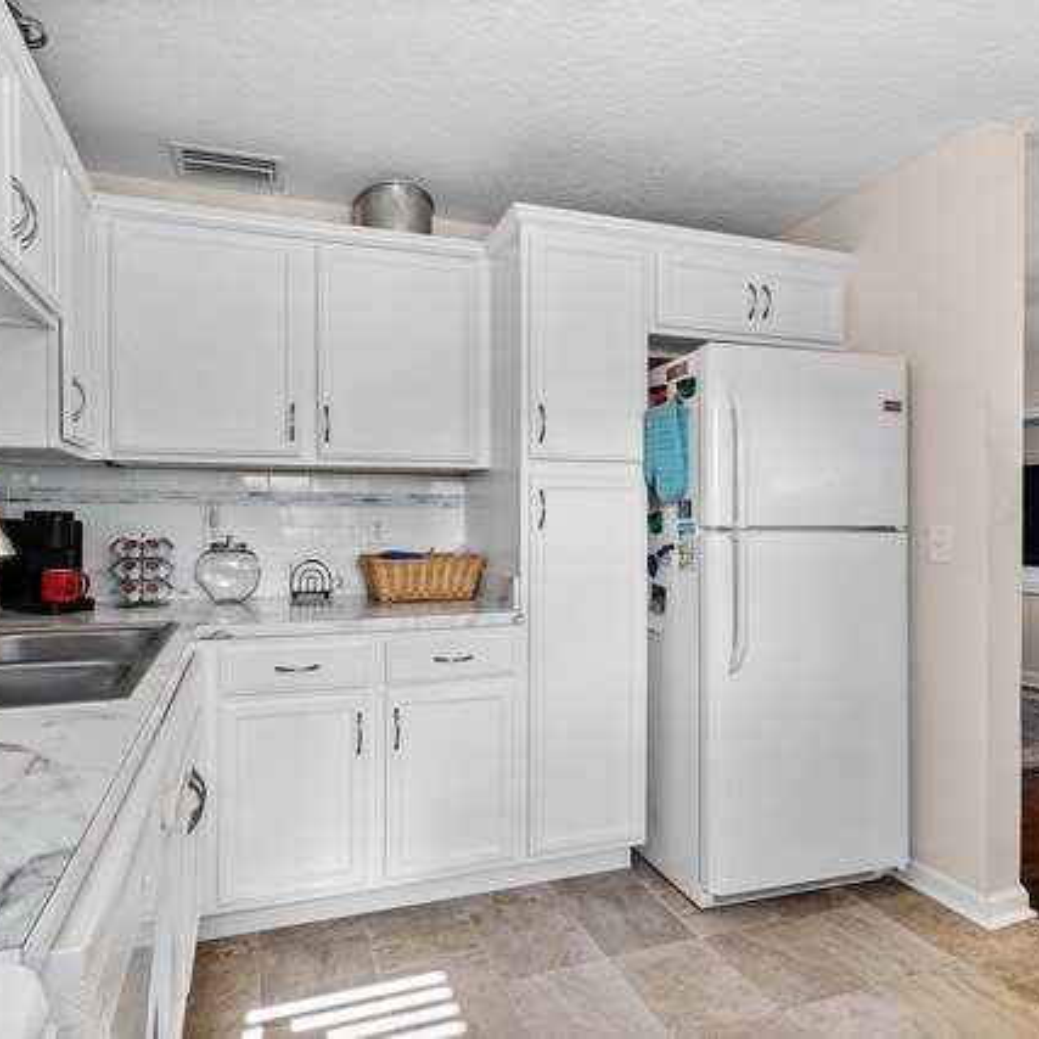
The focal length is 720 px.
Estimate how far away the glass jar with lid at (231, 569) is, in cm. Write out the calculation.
Opposite edges: (193, 569), (261, 569)
Actual size ≈ 24.1 cm
Size in pixels = 261 − 193 = 68 px
Distance = focal length × actual size ÷ size in pixels = 720 × 24.1 ÷ 68 = 255.2 cm
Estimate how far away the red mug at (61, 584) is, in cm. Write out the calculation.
Opposite edges: (40, 586), (88, 586)
Actual size ≈ 14.7 cm
Size in pixels = 88 − 40 = 48 px
Distance = focal length × actual size ÷ size in pixels = 720 × 14.7 ÷ 48 = 220.5 cm
